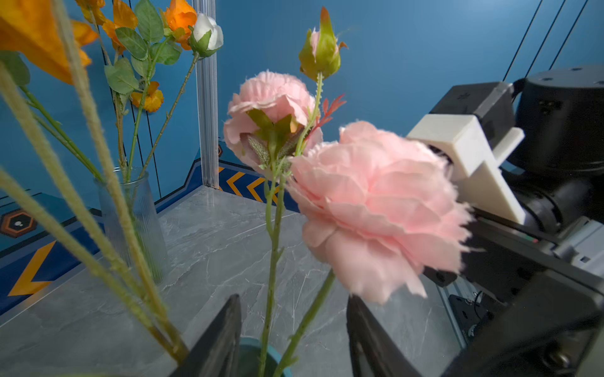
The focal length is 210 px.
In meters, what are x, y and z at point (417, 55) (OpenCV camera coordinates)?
(0.293, -0.287, 0.501)

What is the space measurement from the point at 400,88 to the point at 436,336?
1.679ft

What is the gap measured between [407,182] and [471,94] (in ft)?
0.275

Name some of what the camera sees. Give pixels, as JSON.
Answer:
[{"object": "stems", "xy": [273, 261]}]

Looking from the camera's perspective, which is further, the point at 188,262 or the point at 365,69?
the point at 365,69

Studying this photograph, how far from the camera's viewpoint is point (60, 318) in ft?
1.079

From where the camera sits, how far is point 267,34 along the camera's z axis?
571 mm

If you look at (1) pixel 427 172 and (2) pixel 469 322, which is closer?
(1) pixel 427 172

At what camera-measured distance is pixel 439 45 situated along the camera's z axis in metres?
0.483

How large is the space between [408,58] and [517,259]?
1.721 ft

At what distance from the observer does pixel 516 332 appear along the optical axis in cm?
9.7

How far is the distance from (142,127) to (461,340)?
792 mm

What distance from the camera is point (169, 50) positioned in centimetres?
36.8

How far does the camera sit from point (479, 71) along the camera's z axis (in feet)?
1.581

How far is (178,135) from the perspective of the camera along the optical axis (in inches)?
24.60

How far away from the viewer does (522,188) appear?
168 mm

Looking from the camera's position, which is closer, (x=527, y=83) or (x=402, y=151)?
(x=402, y=151)

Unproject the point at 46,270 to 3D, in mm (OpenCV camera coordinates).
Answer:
(-454, 147, 386)
